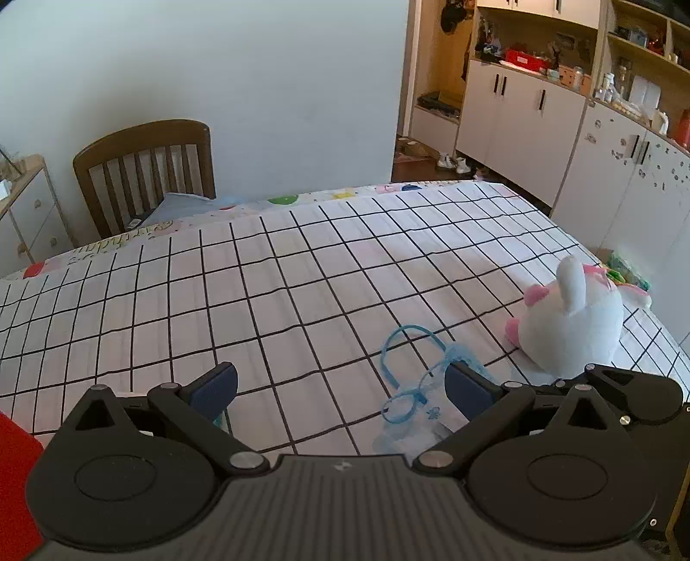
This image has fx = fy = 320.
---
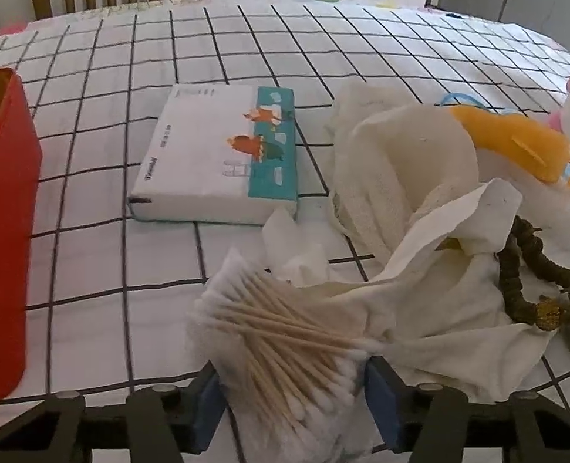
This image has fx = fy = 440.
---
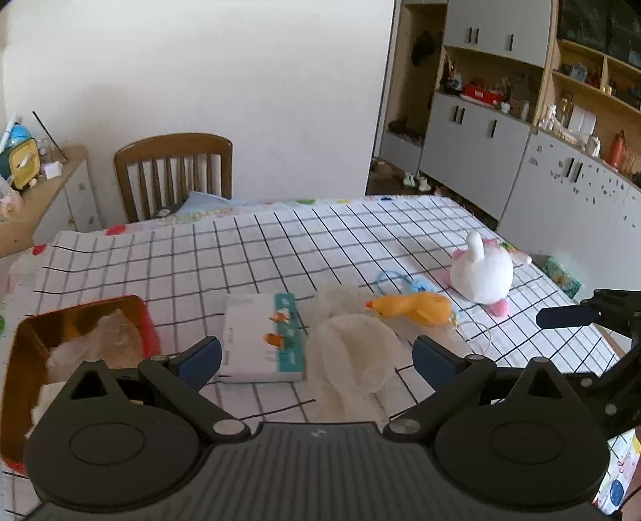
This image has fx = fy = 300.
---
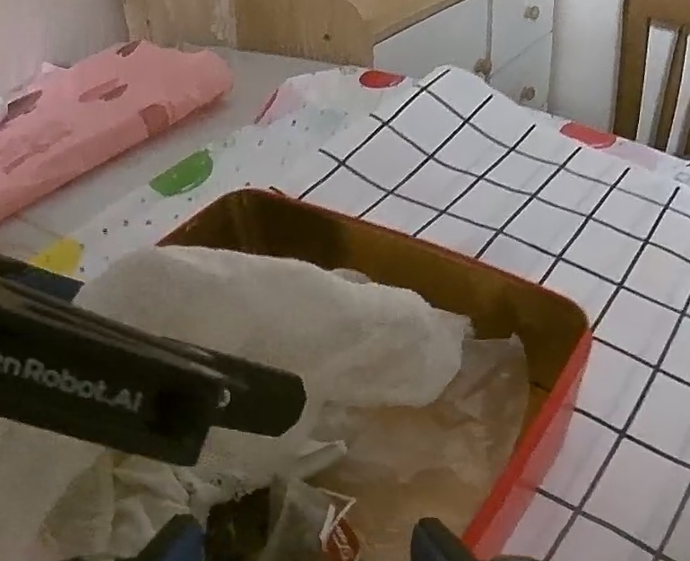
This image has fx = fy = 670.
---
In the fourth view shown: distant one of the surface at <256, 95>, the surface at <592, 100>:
The surface at <592, 100>.
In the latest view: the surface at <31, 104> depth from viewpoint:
0.60 m.
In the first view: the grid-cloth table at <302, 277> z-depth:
0.31 m.
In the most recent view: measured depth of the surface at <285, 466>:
0.22 m.
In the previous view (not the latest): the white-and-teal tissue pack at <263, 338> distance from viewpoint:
0.31 m.
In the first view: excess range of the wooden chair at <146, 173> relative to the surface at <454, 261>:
0.47 m.
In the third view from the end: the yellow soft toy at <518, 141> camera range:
0.25 m.
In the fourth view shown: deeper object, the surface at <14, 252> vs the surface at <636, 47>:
The surface at <636, 47>.
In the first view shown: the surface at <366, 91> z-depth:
1.00 m.
